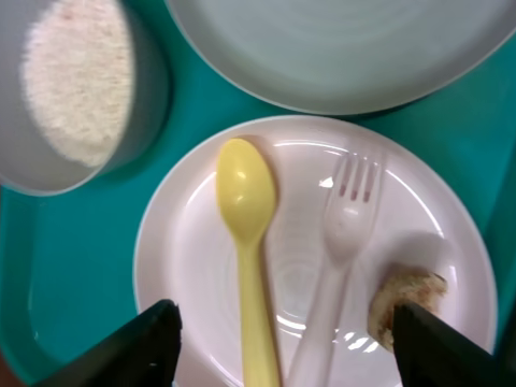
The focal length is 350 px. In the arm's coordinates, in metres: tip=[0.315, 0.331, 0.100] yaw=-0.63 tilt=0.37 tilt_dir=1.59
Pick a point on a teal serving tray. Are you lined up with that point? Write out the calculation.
Teal serving tray: at (490, 129)
Where the gripper would land: (328, 233)
Error right in the image ≈ 0.076 m
Error up in the image ≈ 0.055 m
Image right, in the arm's axes = (cos(yaw), sin(yaw)) = (cos(-0.63), sin(-0.63)) = (0.808, -0.589)
Image up, in the arm's axes = (-sin(yaw), cos(yaw)) = (0.589, 0.808)
Move = error right * image right + error up * image up = 0.076 * (0.808, -0.589) + 0.055 * (0.589, 0.808) = (0.094, 0.000) m
New position = tip + move = (0.315, 0.331) + (0.094, 0.000) = (0.409, 0.331) m
Distance to move = sqrt(0.094^2 + 0.000^2) = 0.094 m
Lined up (within 0.02 m)? 0.094 >= 0.02, so no
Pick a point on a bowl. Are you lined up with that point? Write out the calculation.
Bowl: at (8, 148)
Where the gripper would land: (328, 233)
Error right in the image ≈ -0.183 m
Error up in the image ≈ 0.044 m
Image right, in the arm's axes = (cos(yaw), sin(yaw)) = (cos(-0.63), sin(-0.63)) = (0.808, -0.589)
Image up, in the arm's axes = (-sin(yaw), cos(yaw)) = (0.589, 0.808)
Move = error right * image right + error up * image up = -0.183 * (0.808, -0.589) + 0.044 * (0.589, 0.808) = (-0.122, 0.143) m
New position = tip + move = (0.315, 0.331) + (-0.122, 0.143) = (0.193, 0.474) m
Distance to move = sqrt((-0.122)^2 + 0.143^2) = 0.188 m
Lined up (within 0.02 m)? 0.188 >= 0.02, so no
